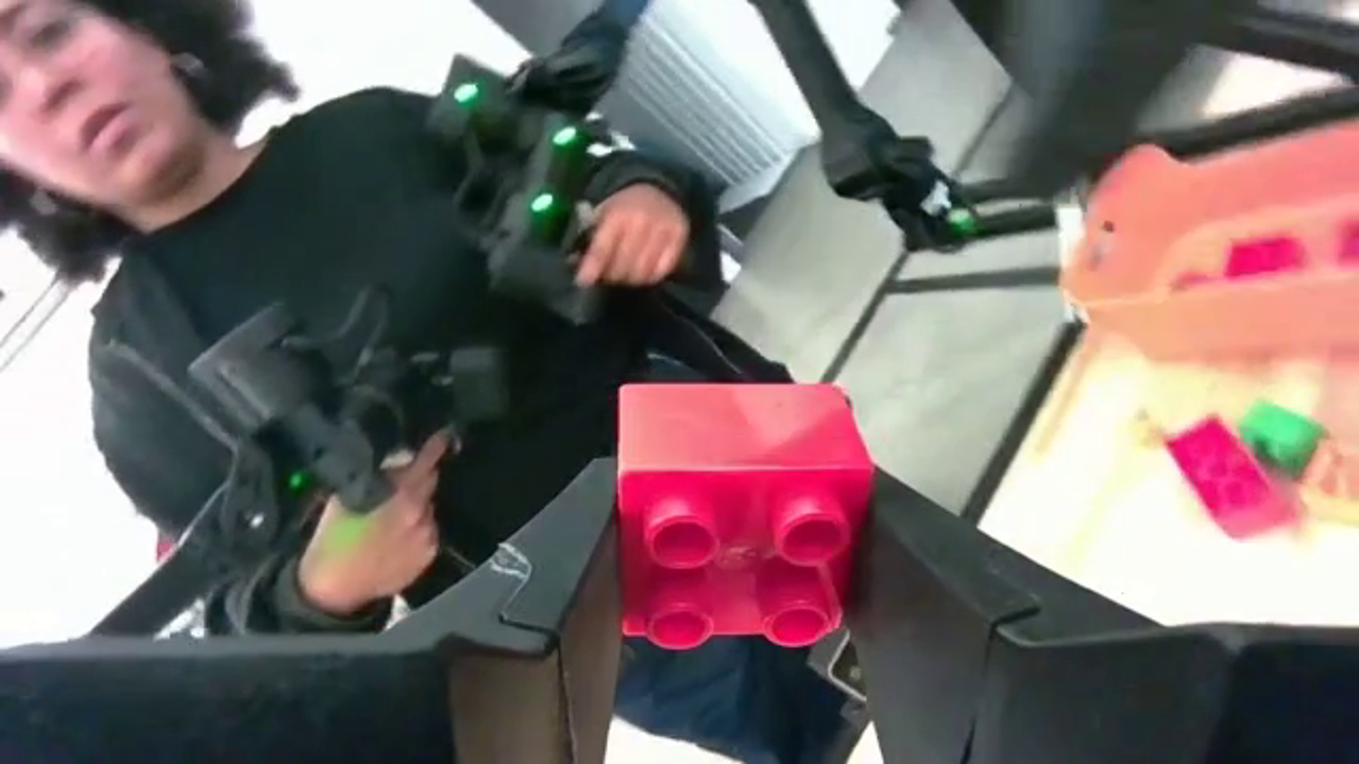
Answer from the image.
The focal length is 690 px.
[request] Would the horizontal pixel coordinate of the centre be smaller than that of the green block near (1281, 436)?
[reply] Yes.
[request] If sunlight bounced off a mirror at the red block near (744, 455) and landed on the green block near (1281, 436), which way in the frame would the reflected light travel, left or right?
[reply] Right.
